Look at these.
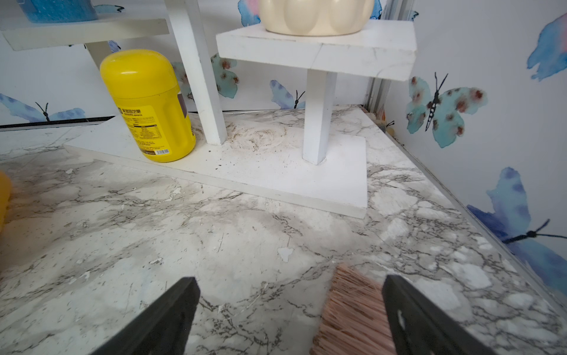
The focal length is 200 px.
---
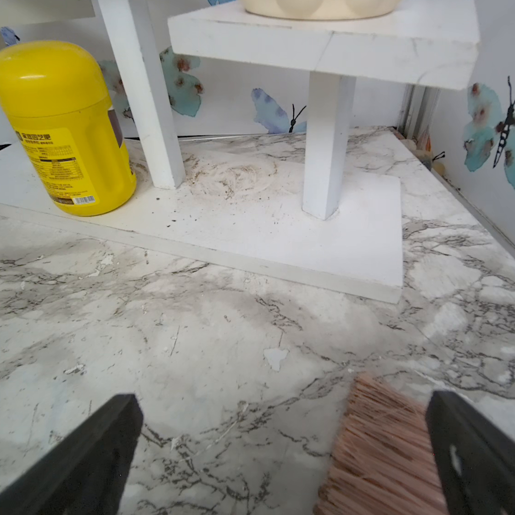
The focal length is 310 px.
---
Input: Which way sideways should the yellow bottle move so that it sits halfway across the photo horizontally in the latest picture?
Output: Right.
